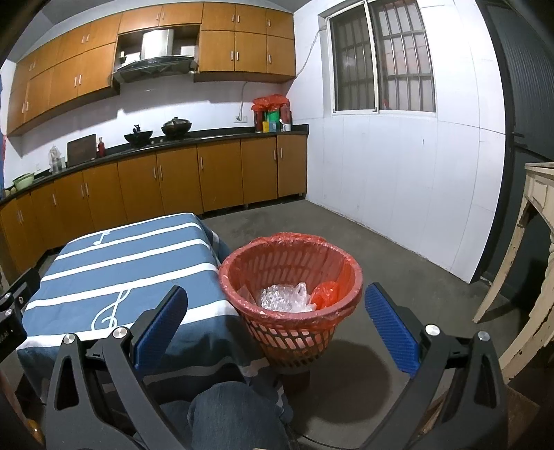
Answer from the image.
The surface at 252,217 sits 2.02 m from the camera.
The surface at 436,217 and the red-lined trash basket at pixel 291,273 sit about 1.16 m from each other.
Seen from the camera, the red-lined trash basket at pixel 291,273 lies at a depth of 0.56 m.
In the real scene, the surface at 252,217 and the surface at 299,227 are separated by 0.48 m, point to point.
